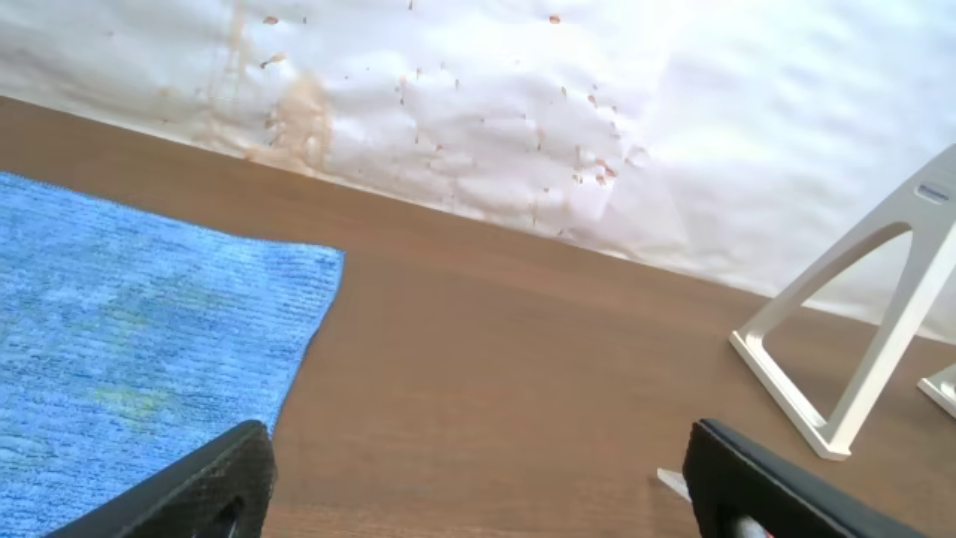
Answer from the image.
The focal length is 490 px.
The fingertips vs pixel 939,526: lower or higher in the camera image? Higher.
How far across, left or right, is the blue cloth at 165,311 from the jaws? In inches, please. Left: 8.4 in.
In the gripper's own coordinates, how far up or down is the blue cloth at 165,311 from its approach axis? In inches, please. Down: 3.6 in.
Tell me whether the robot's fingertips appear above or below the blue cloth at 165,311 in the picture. Below.
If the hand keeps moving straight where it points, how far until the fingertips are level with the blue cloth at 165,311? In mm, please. 189 mm.
